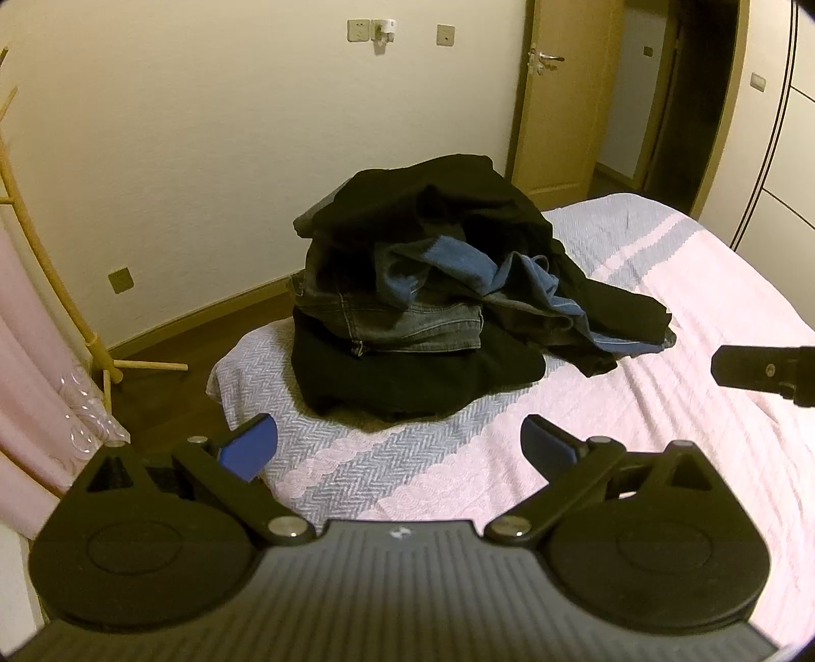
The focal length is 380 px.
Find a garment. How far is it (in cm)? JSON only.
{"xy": [391, 385], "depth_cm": 47.7}
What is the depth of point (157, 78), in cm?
73.2
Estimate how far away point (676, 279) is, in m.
0.781
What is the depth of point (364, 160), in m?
1.362
